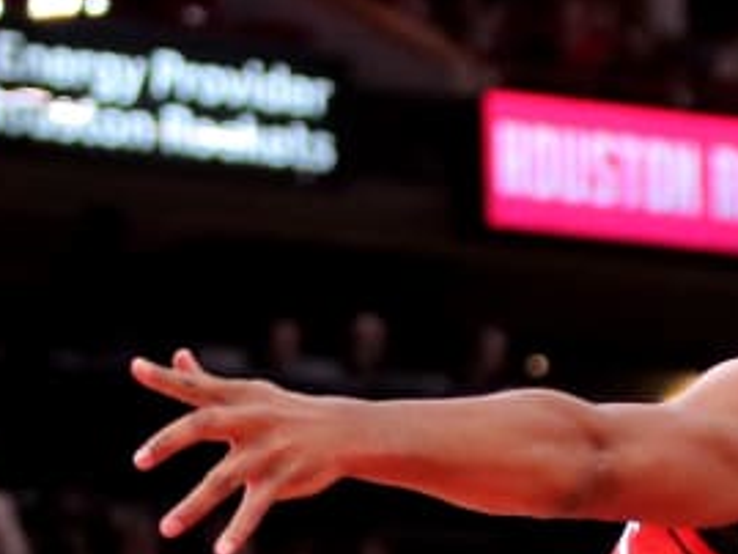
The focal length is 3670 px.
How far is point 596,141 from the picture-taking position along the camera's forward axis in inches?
726

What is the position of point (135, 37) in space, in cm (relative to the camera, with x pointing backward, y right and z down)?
(-1723, -109, -112)

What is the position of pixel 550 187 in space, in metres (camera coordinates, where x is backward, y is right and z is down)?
(-18.40, 0.91, -0.45)

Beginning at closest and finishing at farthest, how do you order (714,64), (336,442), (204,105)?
(336,442), (204,105), (714,64)

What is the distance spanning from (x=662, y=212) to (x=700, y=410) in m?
14.6

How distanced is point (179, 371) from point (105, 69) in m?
13.7

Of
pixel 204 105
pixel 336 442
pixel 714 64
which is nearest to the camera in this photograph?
pixel 336 442

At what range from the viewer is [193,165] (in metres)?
17.3

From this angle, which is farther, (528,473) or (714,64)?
(714,64)

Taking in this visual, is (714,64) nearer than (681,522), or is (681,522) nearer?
(681,522)

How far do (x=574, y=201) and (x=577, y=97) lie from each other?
61 centimetres

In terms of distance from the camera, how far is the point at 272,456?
3575mm

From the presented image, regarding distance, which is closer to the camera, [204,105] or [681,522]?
[681,522]

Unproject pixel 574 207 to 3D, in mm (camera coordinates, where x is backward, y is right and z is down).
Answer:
(-18378, 1031, -351)

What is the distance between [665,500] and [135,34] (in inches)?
530

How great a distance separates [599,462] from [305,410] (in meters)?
0.37

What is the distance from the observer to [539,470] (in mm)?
3765

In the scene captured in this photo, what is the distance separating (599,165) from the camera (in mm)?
18403

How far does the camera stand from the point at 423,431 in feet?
12.1

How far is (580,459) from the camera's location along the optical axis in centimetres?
380

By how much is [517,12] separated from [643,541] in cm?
1677

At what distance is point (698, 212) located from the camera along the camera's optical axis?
736 inches

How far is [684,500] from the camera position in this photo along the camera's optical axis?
155 inches
